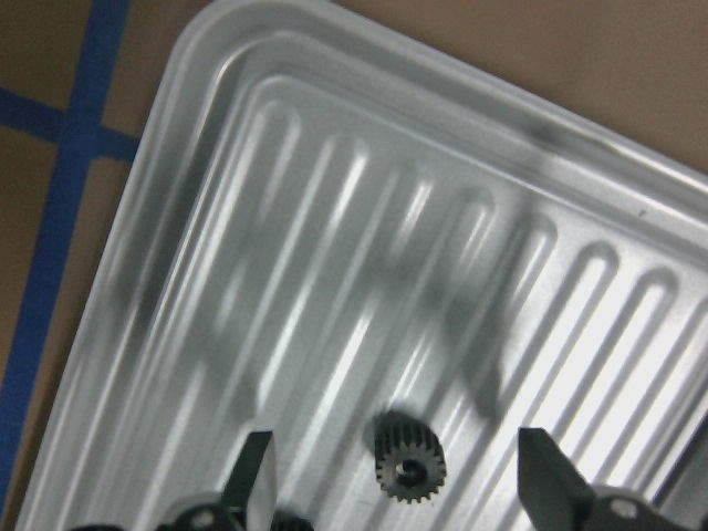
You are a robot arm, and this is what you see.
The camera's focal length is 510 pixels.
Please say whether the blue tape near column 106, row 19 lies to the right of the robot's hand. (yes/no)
No.
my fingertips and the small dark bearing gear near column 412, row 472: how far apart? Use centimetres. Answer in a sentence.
Measured at the fingertips, my distance to the small dark bearing gear near column 412, row 472 is 0.8 centimetres.
